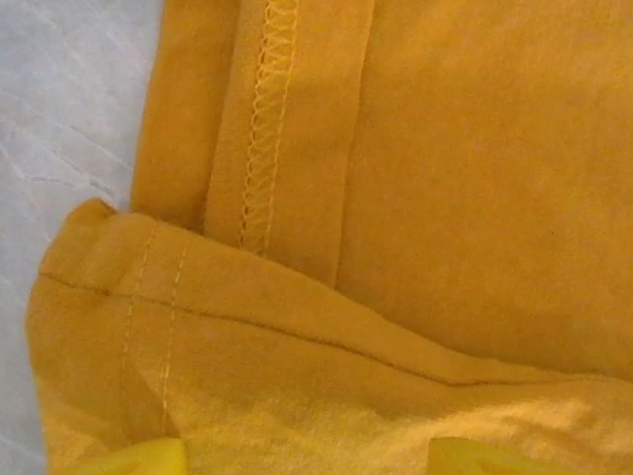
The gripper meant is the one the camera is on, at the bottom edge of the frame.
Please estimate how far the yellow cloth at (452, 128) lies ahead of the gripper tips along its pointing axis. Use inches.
2
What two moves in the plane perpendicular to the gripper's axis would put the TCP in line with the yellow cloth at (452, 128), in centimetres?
right by 3, up by 4
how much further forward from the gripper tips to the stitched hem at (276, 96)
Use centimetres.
4
